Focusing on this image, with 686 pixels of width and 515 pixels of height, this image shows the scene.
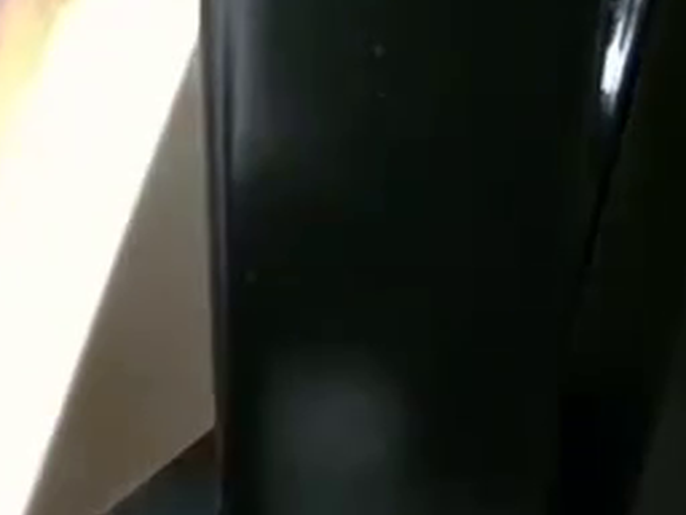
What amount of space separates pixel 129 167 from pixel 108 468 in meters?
0.060

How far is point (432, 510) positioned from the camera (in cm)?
6.3

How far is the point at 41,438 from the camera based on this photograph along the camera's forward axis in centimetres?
17.4

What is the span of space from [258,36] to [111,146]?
0.433 feet

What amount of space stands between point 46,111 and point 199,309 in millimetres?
54

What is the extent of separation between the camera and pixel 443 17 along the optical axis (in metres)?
0.050

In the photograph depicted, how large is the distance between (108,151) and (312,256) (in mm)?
130

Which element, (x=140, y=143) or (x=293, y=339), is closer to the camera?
(x=293, y=339)

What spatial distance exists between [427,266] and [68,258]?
0.135 metres

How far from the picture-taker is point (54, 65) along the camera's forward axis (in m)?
0.181

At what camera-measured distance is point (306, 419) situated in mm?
61

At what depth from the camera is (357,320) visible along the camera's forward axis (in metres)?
0.058

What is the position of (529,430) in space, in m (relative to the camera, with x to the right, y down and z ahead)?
(0.013, 0.012, 0.060)

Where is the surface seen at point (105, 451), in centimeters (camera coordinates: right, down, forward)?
(-4.7, 3.8, 17.0)

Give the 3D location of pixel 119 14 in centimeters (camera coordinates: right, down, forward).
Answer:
(-4.6, -4.9, 17.9)

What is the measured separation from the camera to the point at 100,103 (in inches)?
7.00

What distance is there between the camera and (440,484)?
62mm

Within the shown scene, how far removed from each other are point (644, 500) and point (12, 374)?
147 millimetres

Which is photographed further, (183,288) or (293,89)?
(183,288)

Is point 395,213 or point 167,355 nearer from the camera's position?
point 395,213

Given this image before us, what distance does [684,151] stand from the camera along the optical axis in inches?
2.09
